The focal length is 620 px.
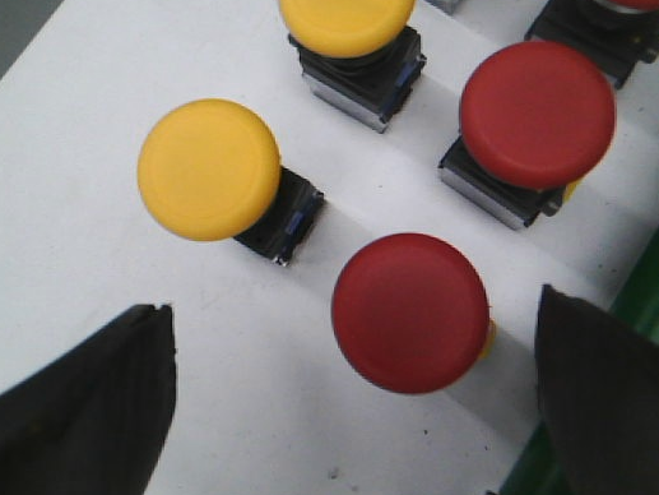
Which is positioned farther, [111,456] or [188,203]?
[188,203]

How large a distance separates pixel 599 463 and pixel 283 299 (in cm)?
14.9

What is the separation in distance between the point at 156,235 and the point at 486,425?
138 millimetres

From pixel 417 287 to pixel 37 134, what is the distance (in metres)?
0.180

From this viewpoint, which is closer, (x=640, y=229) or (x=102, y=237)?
(x=640, y=229)

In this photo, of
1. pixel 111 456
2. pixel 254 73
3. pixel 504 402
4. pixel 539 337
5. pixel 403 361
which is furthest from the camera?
pixel 254 73

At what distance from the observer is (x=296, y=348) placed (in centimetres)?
22.8

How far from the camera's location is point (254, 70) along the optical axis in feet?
0.799

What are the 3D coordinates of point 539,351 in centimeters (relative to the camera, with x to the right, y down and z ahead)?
(3.9, 1.9, 11.8)

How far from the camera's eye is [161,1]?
9.94 inches

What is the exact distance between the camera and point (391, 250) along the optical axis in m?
0.153

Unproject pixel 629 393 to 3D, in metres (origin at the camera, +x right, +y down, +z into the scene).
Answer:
(0.041, 0.020, 0.087)

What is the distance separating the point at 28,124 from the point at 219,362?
0.406ft

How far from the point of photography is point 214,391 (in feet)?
0.757

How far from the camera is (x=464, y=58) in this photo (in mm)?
232

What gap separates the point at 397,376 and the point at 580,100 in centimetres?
8.1

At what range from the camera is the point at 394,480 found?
8.60 inches

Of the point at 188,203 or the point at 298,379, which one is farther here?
the point at 298,379

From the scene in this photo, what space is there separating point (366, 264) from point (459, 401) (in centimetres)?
8.8

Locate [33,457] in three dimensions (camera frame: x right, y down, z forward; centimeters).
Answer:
(-3.2, 2.3, 7.3)

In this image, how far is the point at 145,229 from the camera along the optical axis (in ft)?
0.794

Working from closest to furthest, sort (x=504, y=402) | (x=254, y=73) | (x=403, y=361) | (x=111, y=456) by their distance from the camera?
(x=111, y=456) → (x=403, y=361) → (x=504, y=402) → (x=254, y=73)

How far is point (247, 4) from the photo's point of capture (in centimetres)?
24.7
